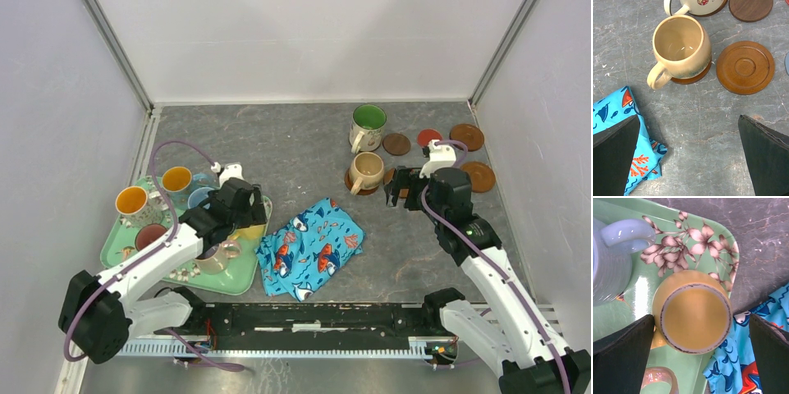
**I need to know which is nearer the camera, the spot at x=604, y=362 or the yellow mug at x=696, y=316.**
Should be the spot at x=604, y=362.

**Distance from camera: which is greater, the spot at x=608, y=234 or the spot at x=615, y=329?**
Probably the spot at x=615, y=329.

**Quick one: the spot at x=593, y=291 or the spot at x=759, y=235, which is farther out from the camera?**
The more distant is the spot at x=759, y=235.

